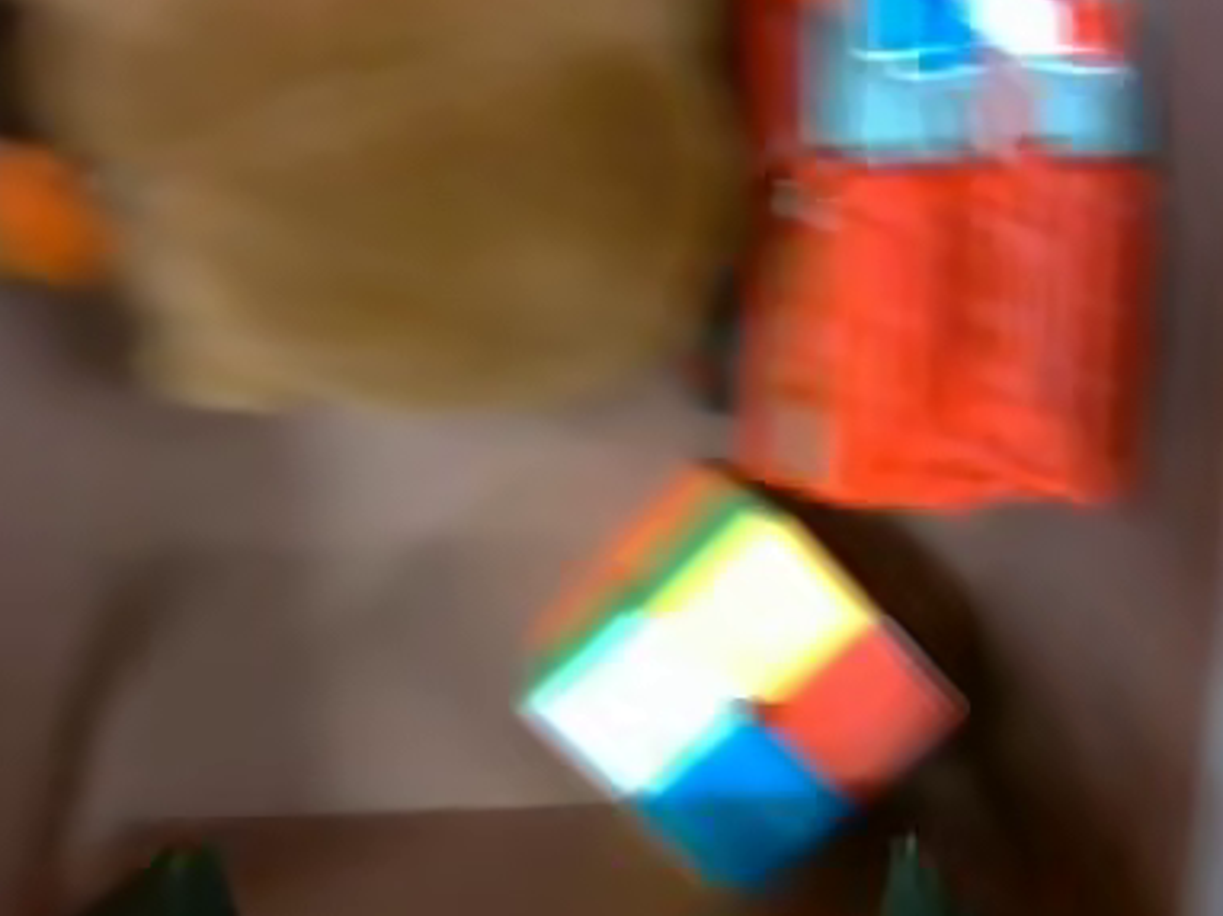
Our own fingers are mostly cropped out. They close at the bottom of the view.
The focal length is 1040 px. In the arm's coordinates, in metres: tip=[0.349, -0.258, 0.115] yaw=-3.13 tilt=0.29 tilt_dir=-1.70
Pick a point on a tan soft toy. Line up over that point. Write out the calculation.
Tan soft toy: at (388, 168)
Where the gripper would land: (531, 586)
Error right in the image: about -0.019 m
Error up in the image: about 0.071 m
Image right, in the arm's axes = (cos(yaw), sin(yaw)) = (cos(-3.13), sin(-3.13)) = (-1.000, -0.012)
Image up, in the arm's axes = (-sin(yaw), cos(yaw)) = (0.012, -1.000)
Move = error right * image right + error up * image up = -0.019 * (-1.000, -0.012) + 0.071 * (0.012, -1.000) = (0.020, -0.071) m
Goal = tip + move = (0.349, -0.258) + (0.020, -0.071) = (0.369, -0.329) m
Length of the move = sqrt(0.020^2 + (-0.071)^2) = 0.074 m
Lined up before moving (within 0.02 m)? 0.074 >= 0.02, so no
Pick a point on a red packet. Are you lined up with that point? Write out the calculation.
Red packet: at (965, 235)
Where the gripper would land: (531, 586)
Error right in the image: about 0.056 m
Error up in the image: about 0.064 m
Image right, in the arm's axes = (cos(yaw), sin(yaw)) = (cos(-3.13), sin(-3.13)) = (-1.000, -0.012)
Image up, in the arm's axes = (-sin(yaw), cos(yaw)) = (0.012, -1.000)
Move = error right * image right + error up * image up = 0.056 * (-1.000, -0.012) + 0.064 * (0.012, -1.000) = (-0.055, -0.065) m
Goal = tip + move = (0.349, -0.258) + (-0.055, -0.065) = (0.294, -0.323) m
Length of the move = sqrt((-0.055)^2 + (-0.065)^2) = 0.085 m
Lined up (within 0.02 m)? 0.085 >= 0.02, so no
